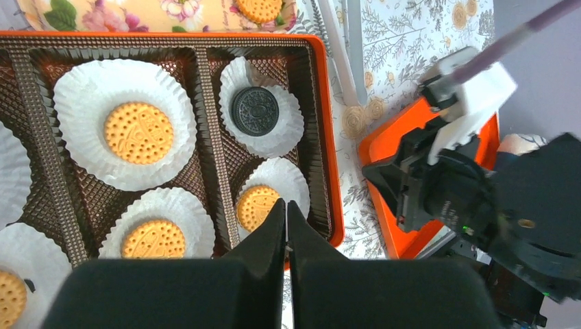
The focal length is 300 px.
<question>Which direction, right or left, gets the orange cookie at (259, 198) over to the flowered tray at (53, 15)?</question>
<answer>left</answer>
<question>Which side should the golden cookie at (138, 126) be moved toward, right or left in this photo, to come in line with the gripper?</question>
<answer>right</answer>
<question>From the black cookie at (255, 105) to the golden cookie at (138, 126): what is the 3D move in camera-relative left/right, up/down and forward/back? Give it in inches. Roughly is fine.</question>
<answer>3 left / 1 down / 2 back</answer>
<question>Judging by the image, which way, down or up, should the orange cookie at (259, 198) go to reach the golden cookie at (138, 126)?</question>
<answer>up</answer>
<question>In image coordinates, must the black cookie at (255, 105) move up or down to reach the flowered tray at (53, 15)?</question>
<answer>up</answer>
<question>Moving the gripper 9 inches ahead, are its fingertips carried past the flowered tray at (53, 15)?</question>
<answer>yes</answer>
